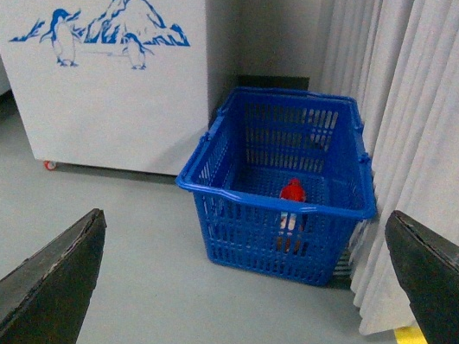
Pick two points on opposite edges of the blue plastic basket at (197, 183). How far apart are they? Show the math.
Real span ≈ 34.5 cm
Edges: (188, 159), (375, 201)
Span in the image = sqrt((375 - 188)^2 + (201 - 159)^2) = 192 px
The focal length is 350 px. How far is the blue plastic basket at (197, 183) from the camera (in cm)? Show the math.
Depth = focal length * real span / span in the image = 350 * 34.5 / 192 = 62.9 cm
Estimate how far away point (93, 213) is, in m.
0.095
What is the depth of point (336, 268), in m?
0.743
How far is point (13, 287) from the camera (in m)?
0.069
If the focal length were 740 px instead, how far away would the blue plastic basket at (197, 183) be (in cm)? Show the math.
Depth = focal length * real span / span in the image = 740 * 34.5 / 192 = 133.0 cm
